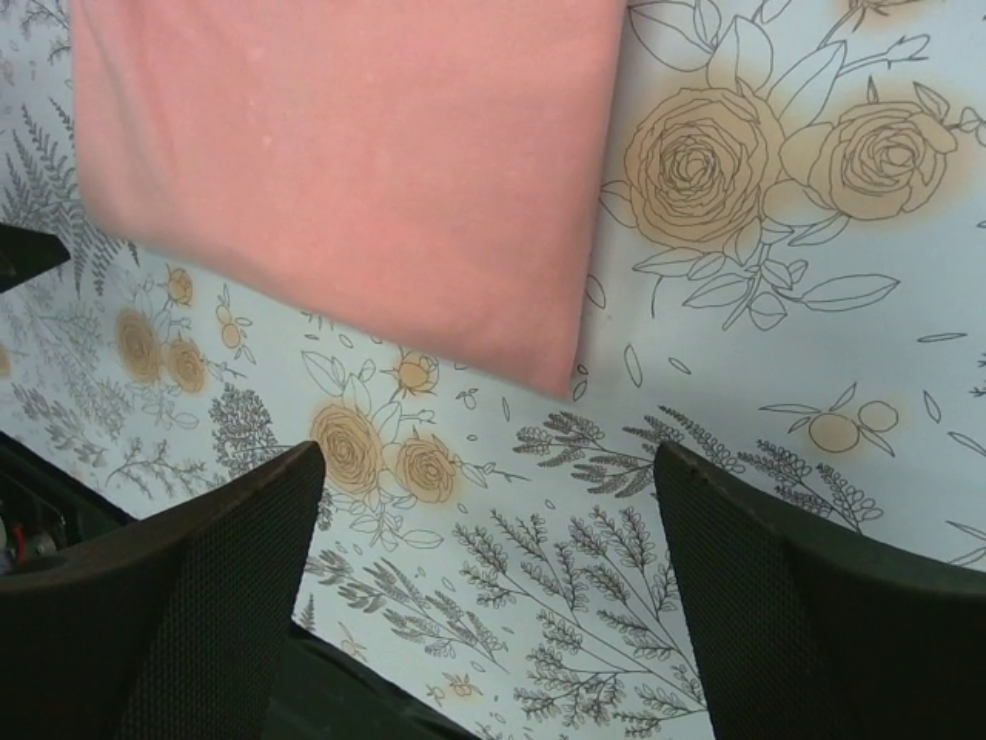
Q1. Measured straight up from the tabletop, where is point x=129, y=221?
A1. It's 3.3 cm up.

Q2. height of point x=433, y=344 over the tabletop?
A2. Its height is 2.1 cm.

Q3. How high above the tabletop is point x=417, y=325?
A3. It's 2.4 cm up.

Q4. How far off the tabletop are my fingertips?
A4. The drop is 5.2 cm.

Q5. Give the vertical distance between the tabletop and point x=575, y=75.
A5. It's 1.9 cm up.

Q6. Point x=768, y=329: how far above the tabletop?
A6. Its height is 0.0 cm.

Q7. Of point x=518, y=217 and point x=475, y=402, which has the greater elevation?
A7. It's point x=518, y=217.

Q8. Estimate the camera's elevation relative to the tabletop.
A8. The camera is at 17.0 cm.

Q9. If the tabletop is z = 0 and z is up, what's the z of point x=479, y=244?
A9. It's 2.5 cm up.

